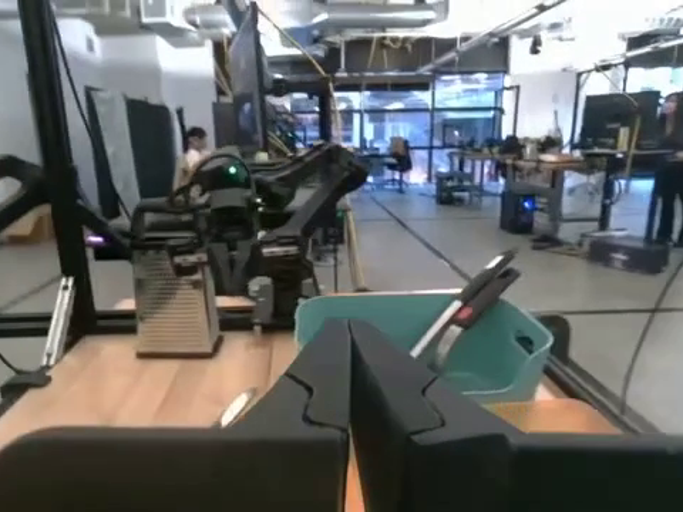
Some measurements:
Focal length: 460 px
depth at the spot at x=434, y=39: 554.1 cm
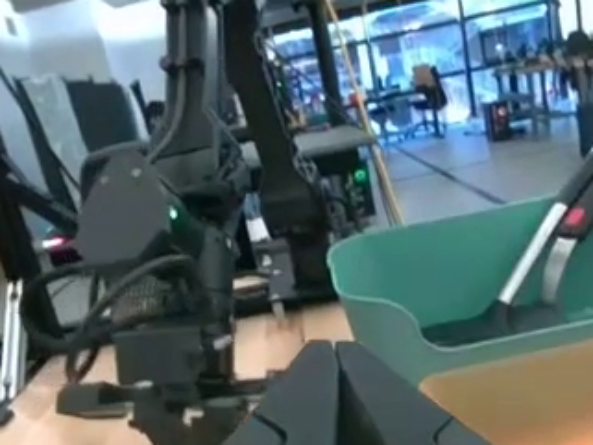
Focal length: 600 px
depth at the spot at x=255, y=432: 6.8 cm
